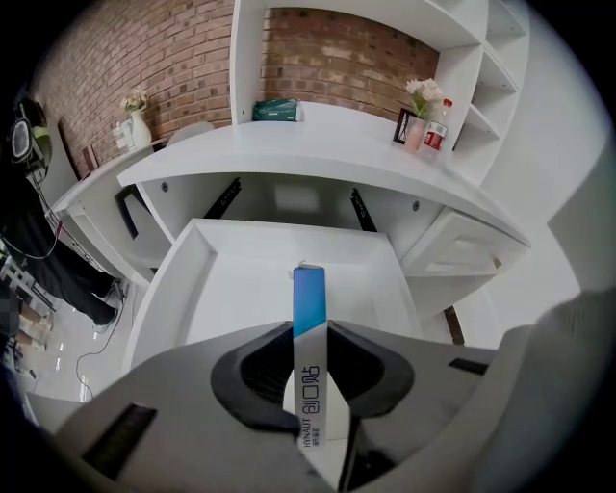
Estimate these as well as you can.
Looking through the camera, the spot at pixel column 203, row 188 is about 25.6 centimetres away.
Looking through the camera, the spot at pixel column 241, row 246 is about 25.1 centimetres away.
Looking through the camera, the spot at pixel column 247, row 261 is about 26.5 centimetres away.
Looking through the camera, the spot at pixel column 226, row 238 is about 23.5 centimetres away.
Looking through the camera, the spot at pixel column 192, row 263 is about 21.0 centimetres away.
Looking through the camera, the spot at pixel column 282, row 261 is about 27.4 centimetres away.
